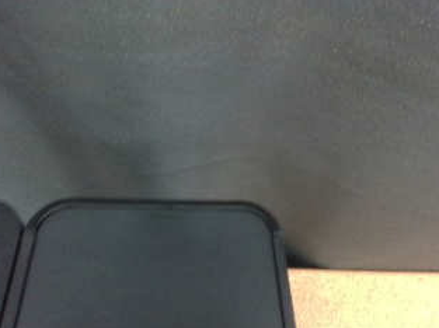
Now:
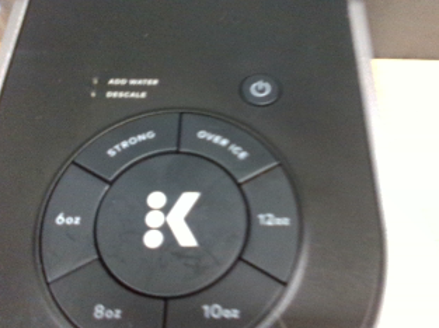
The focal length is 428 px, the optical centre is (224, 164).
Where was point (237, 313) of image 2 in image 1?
out of view
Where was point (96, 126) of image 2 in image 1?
out of view
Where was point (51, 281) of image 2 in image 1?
out of view
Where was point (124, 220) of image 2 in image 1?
out of view
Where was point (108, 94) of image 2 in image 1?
out of view
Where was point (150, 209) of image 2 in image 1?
out of view
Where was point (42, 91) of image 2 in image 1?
out of view
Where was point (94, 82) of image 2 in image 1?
out of view
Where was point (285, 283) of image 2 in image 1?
out of view
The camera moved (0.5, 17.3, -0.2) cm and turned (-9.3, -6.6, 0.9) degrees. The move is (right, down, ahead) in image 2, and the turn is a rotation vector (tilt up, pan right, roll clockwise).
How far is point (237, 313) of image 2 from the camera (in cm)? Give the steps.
Match in image 1: out of view, so can't triangulate
Depth by eye ≈ 10.0 cm
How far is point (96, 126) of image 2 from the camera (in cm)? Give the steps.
Match in image 1: out of view, so can't triangulate
Depth by eye ≈ 12.3 cm
